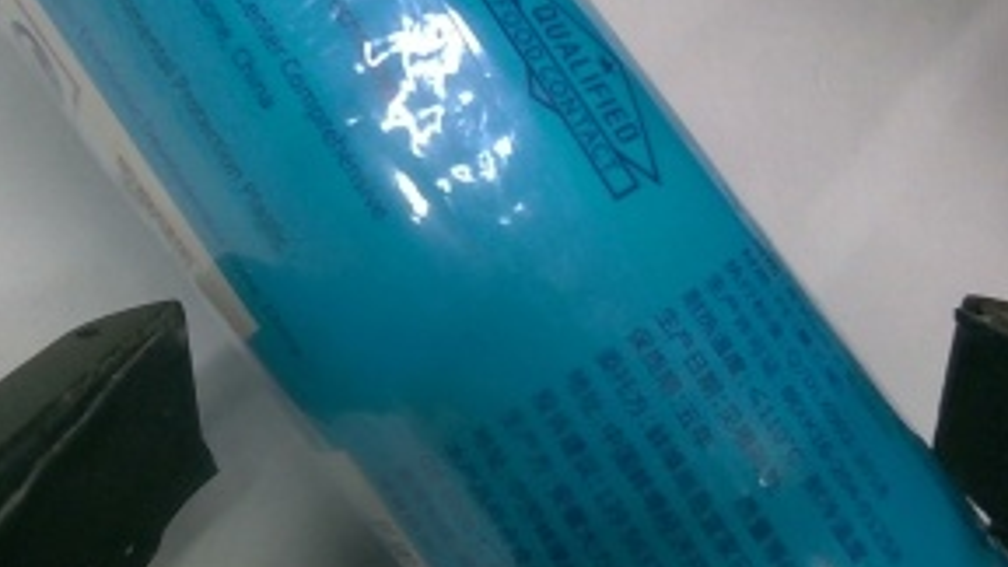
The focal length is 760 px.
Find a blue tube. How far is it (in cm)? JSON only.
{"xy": [502, 292], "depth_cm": 6.8}
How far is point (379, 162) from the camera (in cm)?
6.9
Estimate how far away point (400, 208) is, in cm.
6.9
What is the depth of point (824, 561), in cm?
7.0
